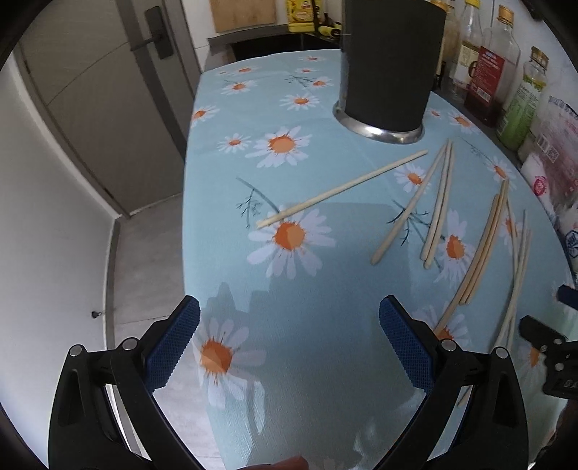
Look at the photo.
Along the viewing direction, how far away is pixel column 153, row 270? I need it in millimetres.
about 1115 mm

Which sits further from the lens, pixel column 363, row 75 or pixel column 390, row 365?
pixel column 363, row 75

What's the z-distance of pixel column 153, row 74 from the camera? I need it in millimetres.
about 660 mm

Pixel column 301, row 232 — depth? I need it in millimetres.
about 160 mm

